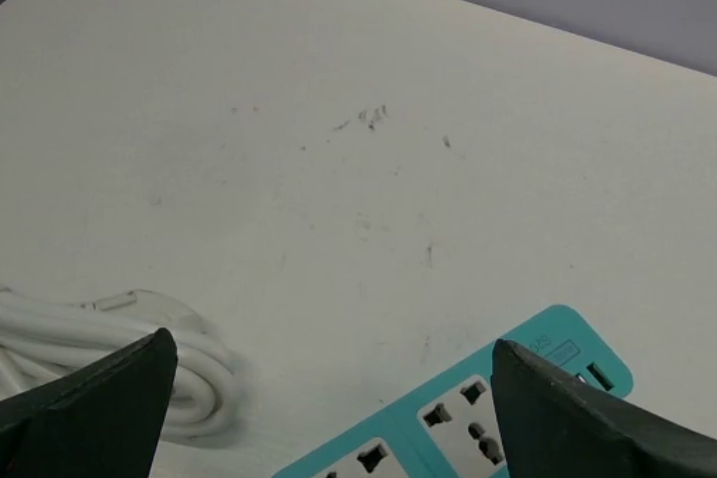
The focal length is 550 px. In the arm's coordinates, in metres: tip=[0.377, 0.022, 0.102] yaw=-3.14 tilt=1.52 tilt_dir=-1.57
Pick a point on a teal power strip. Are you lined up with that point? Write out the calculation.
Teal power strip: pixel (426, 471)
Where the gripper would land if lowered straight down: (300, 460)
Offset right in the image ≈ 0.043 m
Offset up in the image ≈ -0.011 m
Image right, in the arm's axes = (cos(yaw), sin(yaw)) = (cos(-3.14), sin(-3.14)) = (-1.000, -0.002)
Image up, in the arm's axes = (-sin(yaw), cos(yaw)) = (0.002, -1.000)
Move = offset right * image right + offset up * image up = 0.043 * (-1.000, -0.002) + (-0.011) * (0.002, -1.000) = (-0.043, 0.011) m
New position = tip + move = (0.377, 0.022) + (-0.043, 0.011) = (0.334, 0.033) m
Distance to move = sqrt((-0.043)^2 + 0.011^2) = 0.044 m
Lined up (within 0.02 m)? 0.044 >= 0.02, so no
